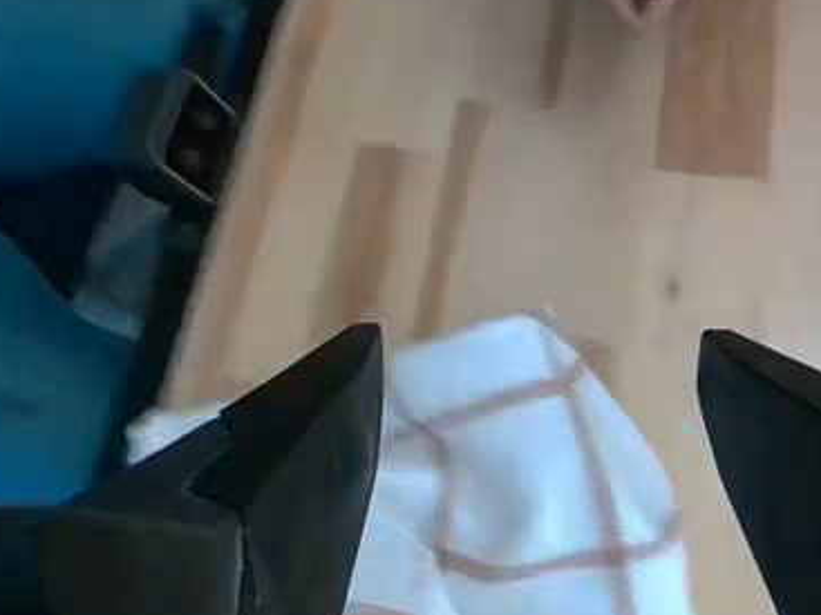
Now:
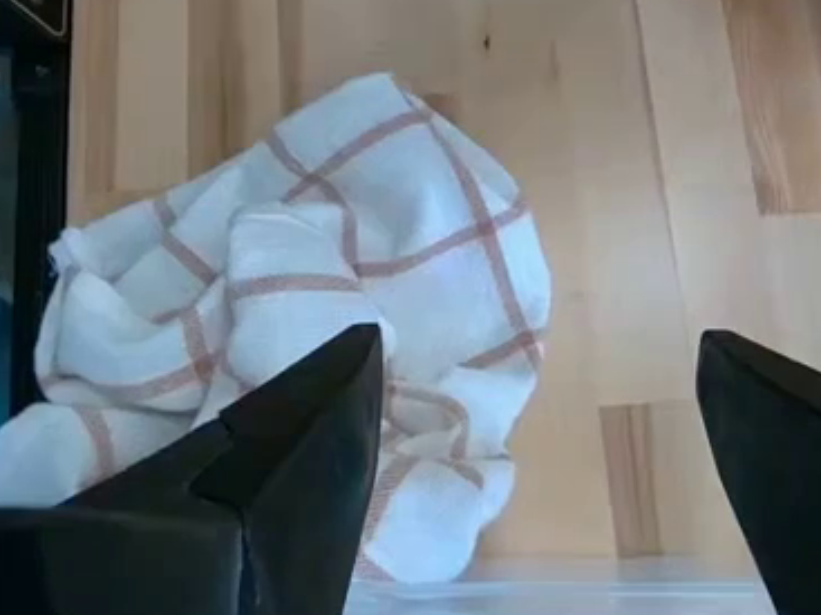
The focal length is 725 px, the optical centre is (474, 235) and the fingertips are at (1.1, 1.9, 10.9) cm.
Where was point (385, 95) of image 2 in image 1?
[525, 351]
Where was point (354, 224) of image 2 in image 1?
[452, 500]
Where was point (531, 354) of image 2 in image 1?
out of view
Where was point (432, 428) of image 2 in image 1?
out of view
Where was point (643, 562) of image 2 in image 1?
out of view
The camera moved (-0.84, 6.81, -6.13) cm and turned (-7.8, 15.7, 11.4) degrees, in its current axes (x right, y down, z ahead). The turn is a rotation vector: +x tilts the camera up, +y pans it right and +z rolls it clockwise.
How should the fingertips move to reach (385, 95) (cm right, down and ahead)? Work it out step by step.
Same point in image 1: (525, 351)
Lens distortion: small
Corrected for the turn = (525, 351) rotated by (7.8, -15.7, -11.4) degrees = (338, 260)
Shift in y = 260 - 95 = 165 px
Pixels from centre = 260 - 235 = 25 px
Depth = (focal length * move down - pixels from centre * move ahead) / shift = (725 * 6.81 - 25 * (-6.13)) / 165 = (4937.25 - (-153.25)) / 165 = 5090.5 / 165 = 30.9 cm
Right of the camera = (x - centre x) * depth / focal length = (385 - 474) * 30.9 / 725 = -3.8 cm
Down from the camera = (y - centre y) * depth / focal length = (95 - 235) * 30.9 / 725 = -6.0 cm
From the fingertips = (right, down, depth) - fingertips = (-3.8, -6.0, 30.9) - (1.1, 1.9, 10.9) = (-4.9, -7.9, 20.0) cm
Between the fingers? no
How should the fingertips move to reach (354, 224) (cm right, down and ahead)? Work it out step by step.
Same point in image 1: (452, 500)
Lens distortion: small
Corrected for the turn = (452, 500) rotated by (7.8, -15.7, -11.4) degrees = (297, 419)
Shift in y = 419 - 224 = 195 px
Pixels from centre = 419 - 235 = 184 px
Depth = (focal length * move down - pixels from centre * move ahead) / shift = (725 * 6.81 - 184 * (-6.13)) / 195 = (4937.25 - (-1127.92)) / 195 = 6065.17 / 195 = 31.1 cm
Right of the camera = (x - centre x) * depth / focal length = (354 - 474) * 31.1 / 725 = -5.1 cm
Down from the camera = (y - centre y) * depth / focal length = (224 - 235) * 31.1 / 725 = -0.5 cm
From the fingertips = (right, down, depth) - fingertips = (-5.1, -0.5, 31.1) - (1.1, 1.9, 10.9) = (-6.2, -2.4, 20.2) cm
Between the fingers? no
